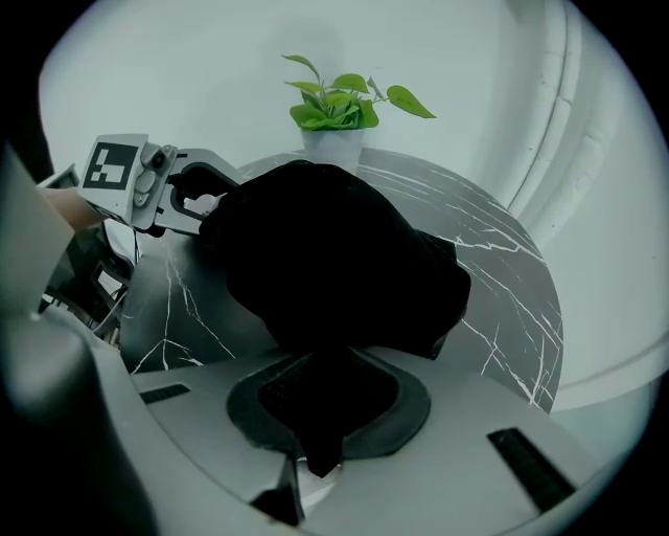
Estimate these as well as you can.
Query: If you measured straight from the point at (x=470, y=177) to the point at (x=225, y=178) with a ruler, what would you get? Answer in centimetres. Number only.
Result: 99.5
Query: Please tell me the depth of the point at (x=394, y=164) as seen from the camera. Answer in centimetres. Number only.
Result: 36.9
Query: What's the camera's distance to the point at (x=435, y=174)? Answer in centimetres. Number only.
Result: 34.5
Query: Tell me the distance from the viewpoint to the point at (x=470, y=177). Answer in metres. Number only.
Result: 0.592
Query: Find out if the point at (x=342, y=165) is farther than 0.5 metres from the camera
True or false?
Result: false
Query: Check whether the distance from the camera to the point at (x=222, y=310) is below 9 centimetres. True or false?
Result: false
